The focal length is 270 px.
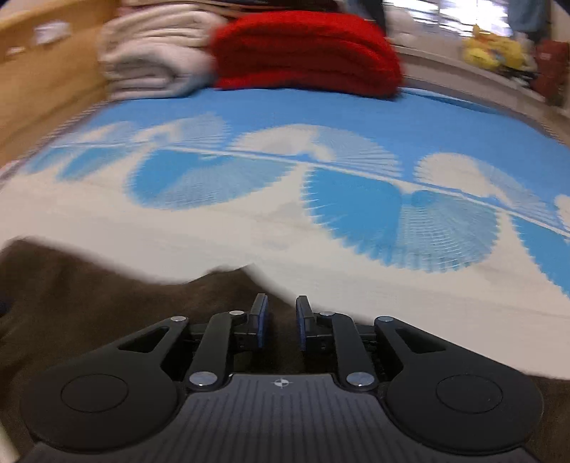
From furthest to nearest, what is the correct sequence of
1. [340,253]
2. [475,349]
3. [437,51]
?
[437,51] → [340,253] → [475,349]

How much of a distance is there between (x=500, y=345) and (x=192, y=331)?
256mm

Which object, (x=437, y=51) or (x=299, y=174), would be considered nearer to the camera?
(x=299, y=174)

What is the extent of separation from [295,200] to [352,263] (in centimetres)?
11.5

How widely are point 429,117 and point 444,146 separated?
18.2cm

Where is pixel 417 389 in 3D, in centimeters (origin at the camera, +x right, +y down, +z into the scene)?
(3.1, 3.5, 4.9)

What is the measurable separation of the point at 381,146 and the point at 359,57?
1.124ft

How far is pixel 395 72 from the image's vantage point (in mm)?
589

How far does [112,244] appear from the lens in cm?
28.7

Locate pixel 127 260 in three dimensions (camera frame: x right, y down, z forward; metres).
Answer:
(-0.177, 0.025, 0.268)

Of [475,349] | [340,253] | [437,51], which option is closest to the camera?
[475,349]

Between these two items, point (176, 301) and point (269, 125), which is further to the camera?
point (269, 125)

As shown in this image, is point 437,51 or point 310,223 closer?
point 310,223

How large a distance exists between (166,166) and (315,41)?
1.686 ft

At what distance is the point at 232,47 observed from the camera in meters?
0.637

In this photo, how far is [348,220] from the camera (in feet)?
0.979

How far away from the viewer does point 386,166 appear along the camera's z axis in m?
0.382

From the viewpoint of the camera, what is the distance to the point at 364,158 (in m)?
0.400

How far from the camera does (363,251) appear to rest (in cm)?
26.5

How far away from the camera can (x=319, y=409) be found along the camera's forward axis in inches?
1.86

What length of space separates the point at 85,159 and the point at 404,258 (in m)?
0.675

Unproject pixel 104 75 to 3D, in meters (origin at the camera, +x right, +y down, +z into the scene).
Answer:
(-0.809, -0.739, 0.832)

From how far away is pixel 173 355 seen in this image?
0.068m
